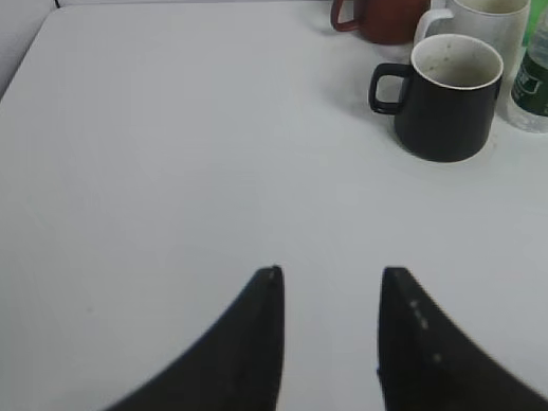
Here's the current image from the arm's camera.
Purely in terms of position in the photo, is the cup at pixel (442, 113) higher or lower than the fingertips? Higher.
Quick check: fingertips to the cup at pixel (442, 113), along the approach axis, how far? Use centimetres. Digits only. 33
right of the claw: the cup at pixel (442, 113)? Yes.
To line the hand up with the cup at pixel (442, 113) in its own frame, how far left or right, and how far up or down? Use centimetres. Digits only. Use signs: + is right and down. [10, 4]
